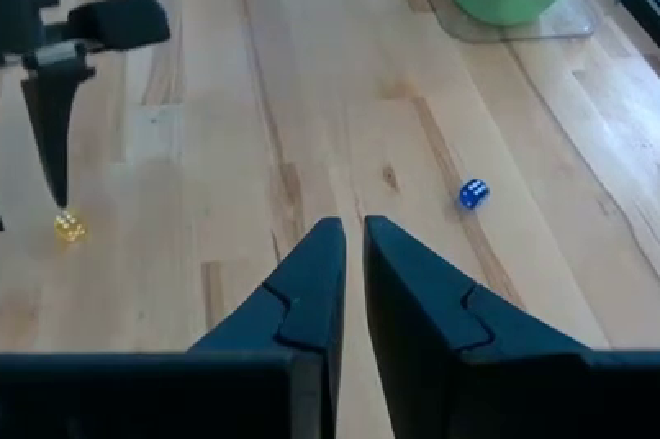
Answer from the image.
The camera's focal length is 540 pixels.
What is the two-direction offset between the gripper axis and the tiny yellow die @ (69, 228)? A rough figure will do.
15 centimetres to the left; 9 centimetres down.
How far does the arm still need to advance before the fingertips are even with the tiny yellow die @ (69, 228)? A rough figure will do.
Approximately 18 centimetres.
